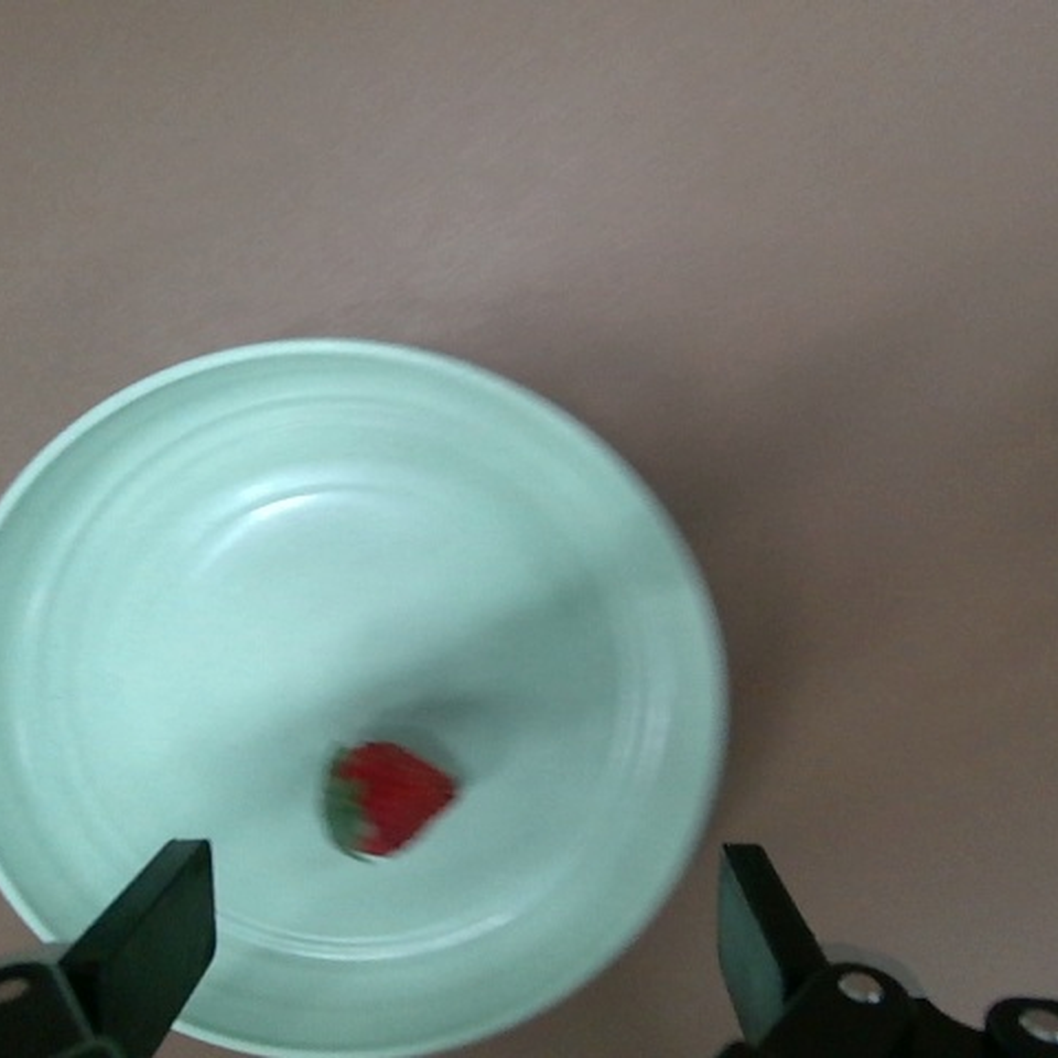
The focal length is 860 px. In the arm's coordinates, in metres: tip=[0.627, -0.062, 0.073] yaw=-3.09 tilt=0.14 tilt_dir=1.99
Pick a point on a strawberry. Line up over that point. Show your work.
Strawberry: at (386, 792)
Where the gripper would land: (472, 710)
Offset right in the picture ≈ -0.023 m
Offset up in the picture ≈ -0.018 m
Picture right, in the arm's axes = (cos(yaw), sin(yaw)) = (cos(-3.09), sin(-3.09)) = (-0.999, -0.052)
Picture up, in the arm's axes = (-sin(yaw), cos(yaw)) = (0.052, -0.999)
Move = offset right * picture right + offset up * picture up = -0.023 * (-0.999, -0.052) + (-0.018) * (0.052, -0.999) = (0.022, 0.019) m
Goal = tip + move = (0.627, -0.062) + (0.022, 0.019) = (0.649, -0.043) m
Distance to move = sqrt(0.022^2 + 0.019^2) = 0.029 m
Lined up before moving (within 0.02 m)? 0.029 >= 0.02, so no
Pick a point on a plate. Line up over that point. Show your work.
Plate: at (298, 549)
Where the gripper would land: (472, 710)
Offset right in the picture ≈ -0.044 m
Offset up in the picture ≈ 0.045 m
Picture right, in the arm's axes = (cos(yaw), sin(yaw)) = (cos(-3.09), sin(-3.09)) = (-0.999, -0.052)
Picture up, in the arm's axes = (-sin(yaw), cos(yaw)) = (0.052, -0.999)
Move = offset right * picture right + offset up * picture up = -0.044 * (-0.999, -0.052) + 0.045 * (0.052, -0.999) = (0.046, -0.043) m
Goal = tip + move = (0.627, -0.062) + (0.046, -0.043) = (0.673, -0.105) m
Distance to move = sqrt(0.046^2 + (-0.043)^2) = 0.063 m
Lined up before moving (within 0.02 m)? 0.063 >= 0.02, so no
